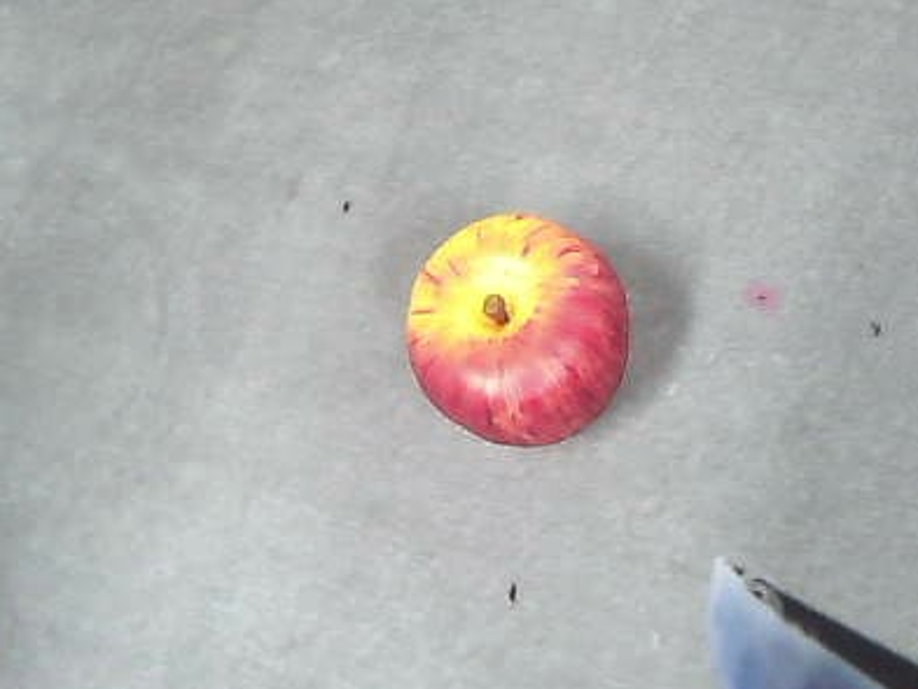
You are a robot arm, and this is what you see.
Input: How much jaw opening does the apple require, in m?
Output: The apple is roughly 0.068 m across.
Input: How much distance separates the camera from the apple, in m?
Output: The depth at the apple is 0.320 m.
